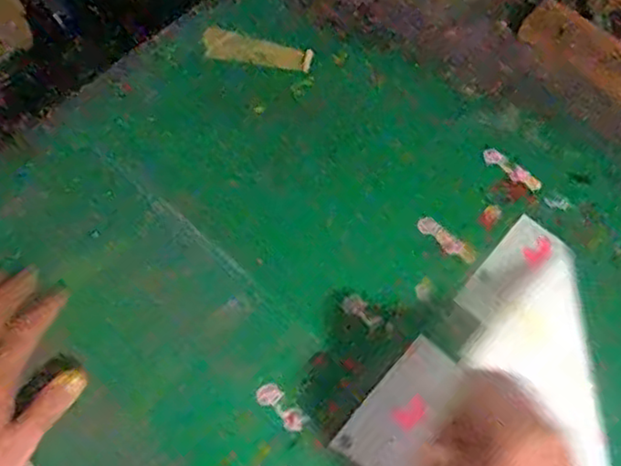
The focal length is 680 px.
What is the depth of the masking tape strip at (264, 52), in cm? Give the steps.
Opposite edges: (201, 39), (311, 64)
Physical size ≈ 11.6 cm
Apparent size = sqrt((311 - 201)^2 + (64 - 39)^2) = 113 px
Depth = focal length * physical size / apparent size = 680 * 11.6 / 113 = 69.8 cm
